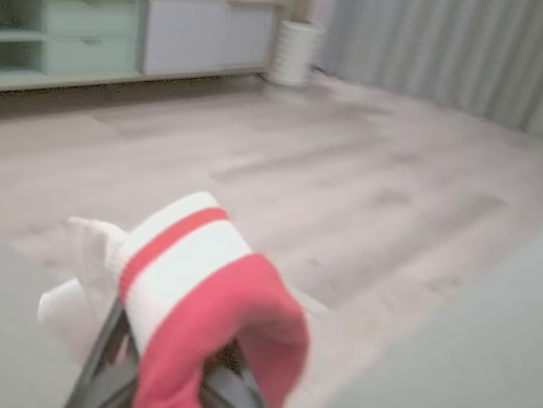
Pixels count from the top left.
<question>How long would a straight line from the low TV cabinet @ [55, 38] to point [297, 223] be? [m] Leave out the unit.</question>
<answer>1.20</answer>
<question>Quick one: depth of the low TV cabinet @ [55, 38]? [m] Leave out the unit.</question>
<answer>1.95</answer>
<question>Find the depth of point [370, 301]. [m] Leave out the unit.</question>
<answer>1.30</answer>
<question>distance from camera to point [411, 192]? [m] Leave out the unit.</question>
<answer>2.06</answer>
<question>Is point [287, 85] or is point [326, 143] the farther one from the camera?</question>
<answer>point [287, 85]</answer>
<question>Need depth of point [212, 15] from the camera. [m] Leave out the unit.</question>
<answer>2.54</answer>
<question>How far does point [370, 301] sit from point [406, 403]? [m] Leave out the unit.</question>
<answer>0.81</answer>
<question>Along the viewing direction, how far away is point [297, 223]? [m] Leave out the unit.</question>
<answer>1.63</answer>
